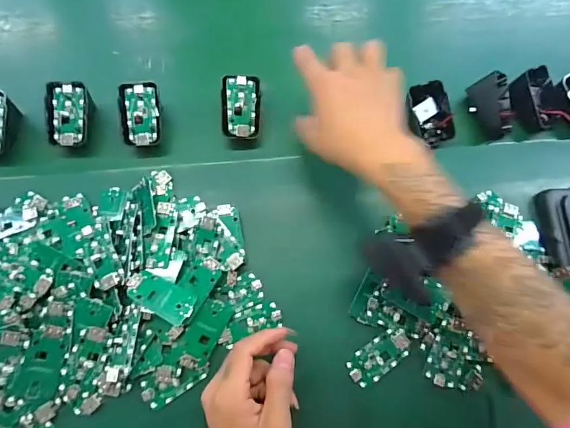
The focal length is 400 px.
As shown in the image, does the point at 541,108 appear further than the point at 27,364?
Yes

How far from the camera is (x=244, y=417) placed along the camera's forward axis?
0.307m

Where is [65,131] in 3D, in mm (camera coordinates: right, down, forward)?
(-235, -89, 432)

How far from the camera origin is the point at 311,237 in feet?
1.501

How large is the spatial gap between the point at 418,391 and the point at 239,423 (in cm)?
17.7

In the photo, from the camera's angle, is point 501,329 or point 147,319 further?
point 147,319

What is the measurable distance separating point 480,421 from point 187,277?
0.304 m

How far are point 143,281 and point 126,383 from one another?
93mm

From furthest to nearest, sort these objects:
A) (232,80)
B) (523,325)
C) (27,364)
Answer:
(232,80) → (27,364) → (523,325)

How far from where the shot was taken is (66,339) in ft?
1.193

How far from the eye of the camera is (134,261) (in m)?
0.380

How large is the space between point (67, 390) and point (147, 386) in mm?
68

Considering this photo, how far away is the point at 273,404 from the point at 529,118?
41.5cm

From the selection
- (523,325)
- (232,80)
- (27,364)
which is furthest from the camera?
(232,80)

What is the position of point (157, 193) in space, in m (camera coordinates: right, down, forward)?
(-0.131, -0.021, 0.413)

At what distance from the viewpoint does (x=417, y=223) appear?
306mm

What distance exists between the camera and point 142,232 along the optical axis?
38.8cm

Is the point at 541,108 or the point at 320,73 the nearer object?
the point at 320,73

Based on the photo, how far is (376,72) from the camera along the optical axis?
0.359m

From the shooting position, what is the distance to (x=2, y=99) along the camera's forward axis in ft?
1.411

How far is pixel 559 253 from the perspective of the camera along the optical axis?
15.91 inches

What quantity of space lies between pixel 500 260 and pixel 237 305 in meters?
0.236

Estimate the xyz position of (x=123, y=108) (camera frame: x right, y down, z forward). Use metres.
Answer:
(-0.175, -0.114, 0.436)
